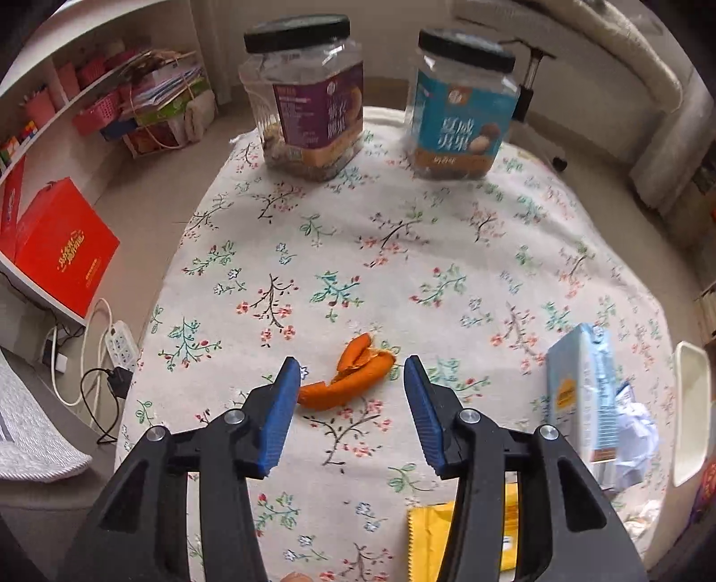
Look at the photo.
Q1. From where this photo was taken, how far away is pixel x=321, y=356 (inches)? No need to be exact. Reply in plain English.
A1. Approximately 7 inches.

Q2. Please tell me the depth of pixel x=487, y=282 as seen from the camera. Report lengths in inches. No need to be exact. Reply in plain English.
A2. 9 inches, roughly.

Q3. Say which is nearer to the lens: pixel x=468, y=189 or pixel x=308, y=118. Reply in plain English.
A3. Pixel x=308, y=118, I think.

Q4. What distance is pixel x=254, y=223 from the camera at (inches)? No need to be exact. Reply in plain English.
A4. 10 inches.

